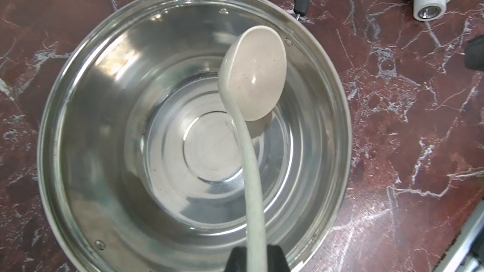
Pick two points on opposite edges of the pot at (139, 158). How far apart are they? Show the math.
Real span: about 25.8 cm
Opposite edges: (46, 215), (338, 78)
Apparent span = sqrt((338 - 46)^2 + (215 - 78)^2) = 323 px
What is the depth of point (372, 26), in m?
0.376
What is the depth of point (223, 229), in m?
0.297
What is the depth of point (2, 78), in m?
0.339
